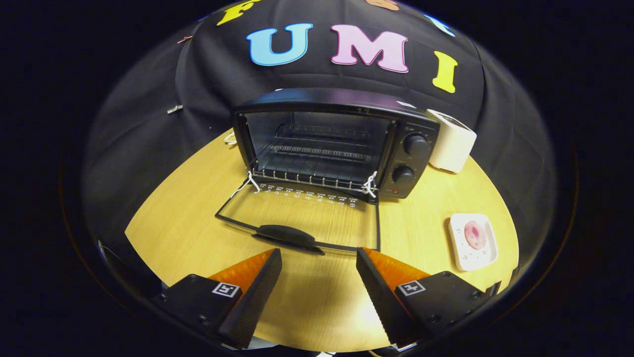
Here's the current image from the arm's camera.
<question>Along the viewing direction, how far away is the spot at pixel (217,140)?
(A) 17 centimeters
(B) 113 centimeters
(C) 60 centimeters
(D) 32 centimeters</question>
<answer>(C) 60 centimeters</answer>
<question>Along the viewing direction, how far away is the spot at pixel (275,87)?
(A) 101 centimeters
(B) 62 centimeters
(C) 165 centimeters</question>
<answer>(B) 62 centimeters</answer>
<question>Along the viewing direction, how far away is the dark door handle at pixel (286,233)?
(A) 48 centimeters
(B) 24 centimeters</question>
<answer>(B) 24 centimeters</answer>
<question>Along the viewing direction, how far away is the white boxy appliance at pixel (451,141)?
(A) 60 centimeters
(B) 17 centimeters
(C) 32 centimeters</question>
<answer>(C) 32 centimeters</answer>
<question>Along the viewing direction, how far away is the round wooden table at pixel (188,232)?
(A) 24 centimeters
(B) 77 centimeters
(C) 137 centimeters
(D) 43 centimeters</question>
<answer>(A) 24 centimeters</answer>
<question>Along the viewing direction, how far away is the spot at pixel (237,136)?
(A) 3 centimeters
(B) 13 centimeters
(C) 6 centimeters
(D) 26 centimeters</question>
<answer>(D) 26 centimeters</answer>
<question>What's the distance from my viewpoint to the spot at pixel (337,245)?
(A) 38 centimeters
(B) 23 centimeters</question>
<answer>(B) 23 centimeters</answer>
